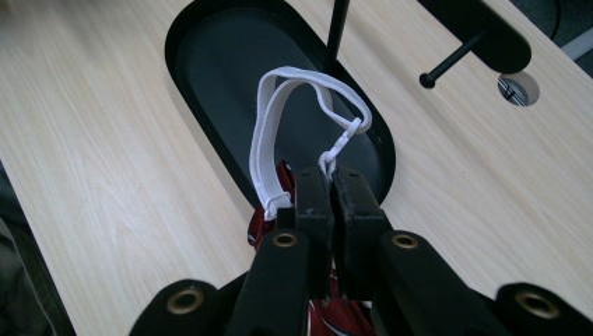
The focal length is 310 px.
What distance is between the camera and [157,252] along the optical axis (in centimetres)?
28.7

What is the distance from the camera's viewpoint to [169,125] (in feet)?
1.064

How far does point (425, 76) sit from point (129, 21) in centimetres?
36.5

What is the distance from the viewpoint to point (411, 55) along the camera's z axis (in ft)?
1.185

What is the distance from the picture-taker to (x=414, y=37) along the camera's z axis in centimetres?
36.9

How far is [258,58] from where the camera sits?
34.9 centimetres

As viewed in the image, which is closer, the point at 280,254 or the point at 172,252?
the point at 280,254

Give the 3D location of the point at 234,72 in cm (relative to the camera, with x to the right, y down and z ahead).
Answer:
(-7.0, -10.8, 34.3)

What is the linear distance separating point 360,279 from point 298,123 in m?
0.263

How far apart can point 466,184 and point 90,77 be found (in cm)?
42.6

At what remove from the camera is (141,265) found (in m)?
0.283

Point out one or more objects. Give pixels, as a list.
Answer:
- white elastic strap [266, 133]

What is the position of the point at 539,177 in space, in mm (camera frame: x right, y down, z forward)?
(260, 10, 322)

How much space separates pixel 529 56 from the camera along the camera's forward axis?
13.8cm

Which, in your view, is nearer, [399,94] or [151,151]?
[151,151]

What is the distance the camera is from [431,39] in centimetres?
36.8

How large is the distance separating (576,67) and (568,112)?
6.6 centimetres

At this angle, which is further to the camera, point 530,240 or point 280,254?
point 530,240
